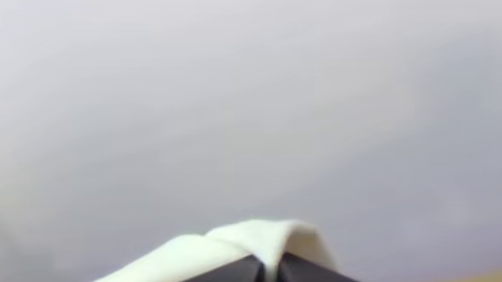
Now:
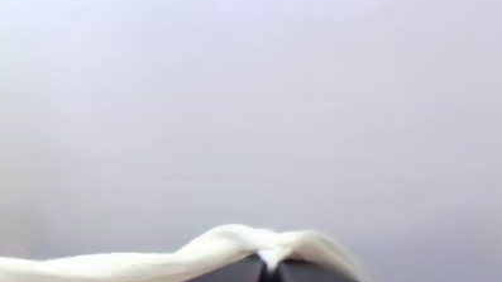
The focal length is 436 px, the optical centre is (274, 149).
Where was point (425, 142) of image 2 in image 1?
out of view
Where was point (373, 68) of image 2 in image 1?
out of view
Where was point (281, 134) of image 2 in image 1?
out of view
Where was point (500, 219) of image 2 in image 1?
out of view
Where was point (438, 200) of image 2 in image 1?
out of view
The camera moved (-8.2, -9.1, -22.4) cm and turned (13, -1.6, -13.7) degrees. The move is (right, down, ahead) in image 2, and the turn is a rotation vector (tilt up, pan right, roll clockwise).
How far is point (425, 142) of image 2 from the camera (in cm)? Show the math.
Same point in image 1: out of view, so can't triangulate
Estimated depth ≈ 50.5 cm
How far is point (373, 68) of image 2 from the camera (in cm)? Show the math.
Same point in image 1: out of view, so can't triangulate
Estimated depth ≈ 49.8 cm
